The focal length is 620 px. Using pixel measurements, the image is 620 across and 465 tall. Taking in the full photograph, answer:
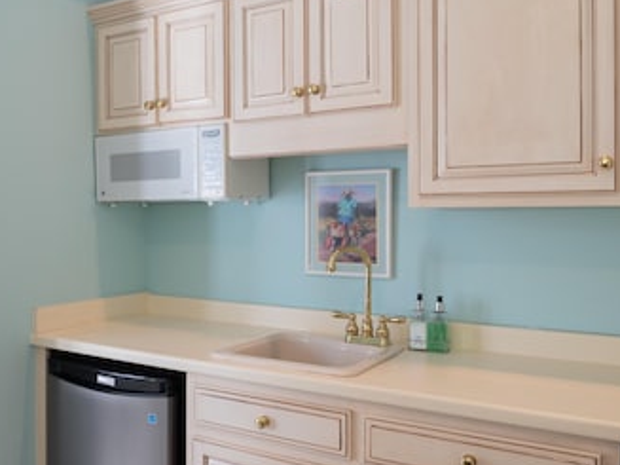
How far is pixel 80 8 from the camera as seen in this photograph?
235 cm

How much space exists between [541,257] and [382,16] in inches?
34.6

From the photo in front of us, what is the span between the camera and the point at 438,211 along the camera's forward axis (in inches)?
85.1

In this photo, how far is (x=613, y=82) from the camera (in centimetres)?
165

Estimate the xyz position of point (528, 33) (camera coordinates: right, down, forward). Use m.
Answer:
(0.55, -0.52, 1.72)

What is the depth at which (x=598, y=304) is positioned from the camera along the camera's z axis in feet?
6.47

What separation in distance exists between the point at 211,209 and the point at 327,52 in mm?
886

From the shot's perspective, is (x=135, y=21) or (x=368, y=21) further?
(x=135, y=21)

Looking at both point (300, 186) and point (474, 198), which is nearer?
point (474, 198)

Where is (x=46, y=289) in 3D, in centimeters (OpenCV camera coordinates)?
(-98, 21, 220)

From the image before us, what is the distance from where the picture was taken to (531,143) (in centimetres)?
172

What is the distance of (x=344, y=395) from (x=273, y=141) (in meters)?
0.87

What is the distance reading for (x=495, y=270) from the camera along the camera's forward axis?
2.09 m

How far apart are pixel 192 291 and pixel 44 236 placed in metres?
0.68

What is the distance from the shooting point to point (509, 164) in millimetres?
1743

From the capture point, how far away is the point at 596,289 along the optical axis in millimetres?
1975

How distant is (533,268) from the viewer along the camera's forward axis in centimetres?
204

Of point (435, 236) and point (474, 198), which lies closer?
point (474, 198)

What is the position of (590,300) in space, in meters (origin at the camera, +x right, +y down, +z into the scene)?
(0.81, 0.20, 1.98)

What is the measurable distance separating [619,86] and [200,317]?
1680 millimetres

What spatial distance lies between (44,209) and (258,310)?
2.98 feet
